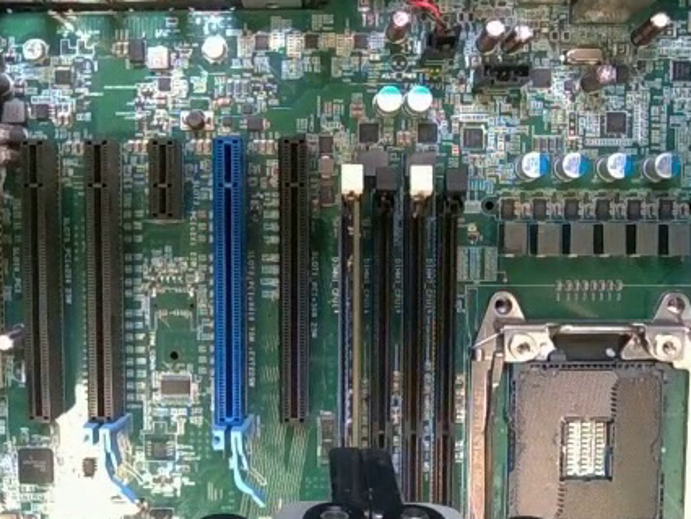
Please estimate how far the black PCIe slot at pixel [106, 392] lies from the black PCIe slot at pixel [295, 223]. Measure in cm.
Roughly 8.1 centimeters

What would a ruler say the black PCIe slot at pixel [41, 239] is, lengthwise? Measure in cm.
Roughly 8.8 centimeters

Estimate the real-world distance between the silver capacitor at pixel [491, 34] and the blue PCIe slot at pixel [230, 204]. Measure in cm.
Roughly 9.5 centimeters

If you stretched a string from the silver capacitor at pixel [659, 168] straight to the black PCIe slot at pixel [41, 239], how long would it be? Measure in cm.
Roughly 19.5 centimeters

